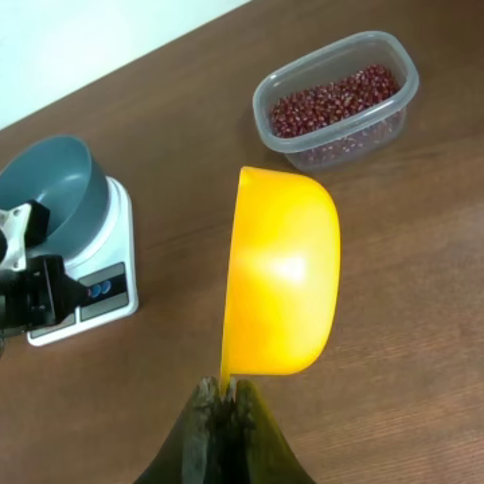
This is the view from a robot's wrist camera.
The span of the yellow scoop along its longest direction is 5 cm.
